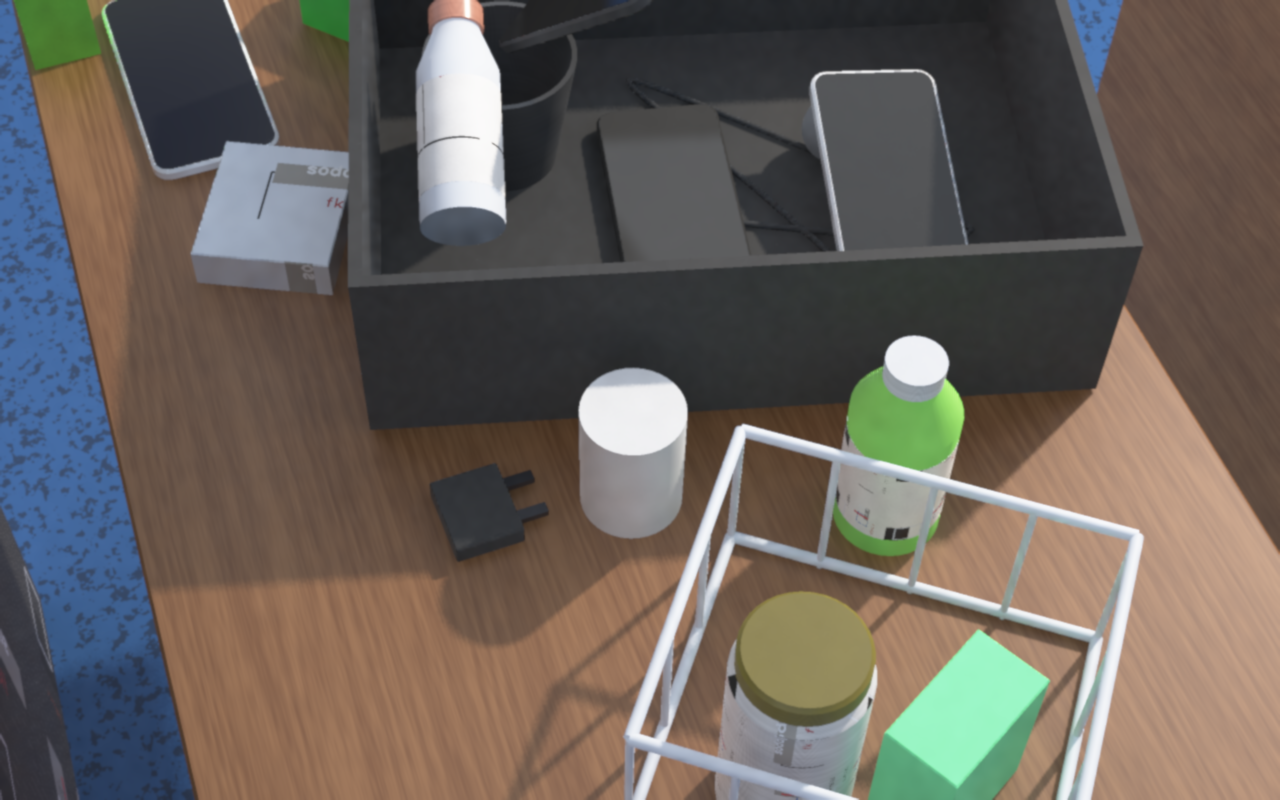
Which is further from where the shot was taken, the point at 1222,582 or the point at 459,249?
the point at 459,249

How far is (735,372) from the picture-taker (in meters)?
1.071

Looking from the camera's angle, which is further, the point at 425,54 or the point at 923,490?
the point at 425,54

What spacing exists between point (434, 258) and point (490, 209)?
11.6cm

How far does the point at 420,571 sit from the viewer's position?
103.5cm

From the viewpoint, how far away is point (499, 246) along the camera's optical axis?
1.161 meters

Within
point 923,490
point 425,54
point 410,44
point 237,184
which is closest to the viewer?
point 923,490

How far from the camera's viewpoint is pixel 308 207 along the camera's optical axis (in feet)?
3.769

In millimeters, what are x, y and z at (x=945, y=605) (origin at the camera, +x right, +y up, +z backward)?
(157, -105, -1028)

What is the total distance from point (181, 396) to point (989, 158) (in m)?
0.496

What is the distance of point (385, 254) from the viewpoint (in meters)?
1.156

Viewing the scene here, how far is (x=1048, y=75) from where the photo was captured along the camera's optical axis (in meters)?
1.145

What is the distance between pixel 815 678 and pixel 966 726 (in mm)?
86

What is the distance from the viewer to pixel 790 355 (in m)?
1.063

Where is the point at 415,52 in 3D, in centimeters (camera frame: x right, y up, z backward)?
(-14.1, 21.8, -125.6)

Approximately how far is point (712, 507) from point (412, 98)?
413 mm

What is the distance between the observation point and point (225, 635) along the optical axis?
1010mm
